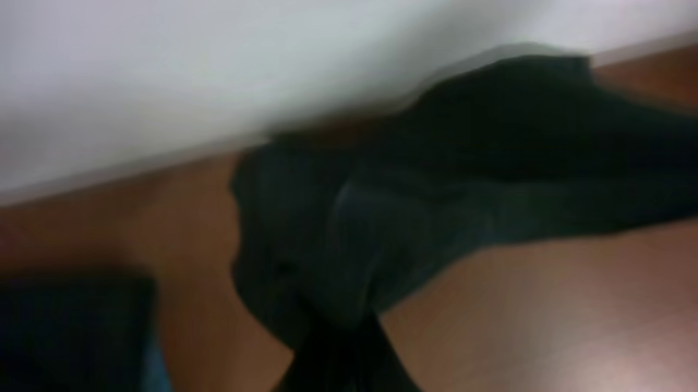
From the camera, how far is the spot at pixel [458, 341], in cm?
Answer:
43.9 cm.
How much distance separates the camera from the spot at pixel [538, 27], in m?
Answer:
0.498 m.
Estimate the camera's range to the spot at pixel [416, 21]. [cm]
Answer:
40.9 cm.
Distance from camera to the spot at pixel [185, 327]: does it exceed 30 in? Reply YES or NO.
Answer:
NO.
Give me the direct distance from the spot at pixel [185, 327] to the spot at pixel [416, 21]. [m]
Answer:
0.452 m.
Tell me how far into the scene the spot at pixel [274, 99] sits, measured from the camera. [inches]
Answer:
18.3 in.
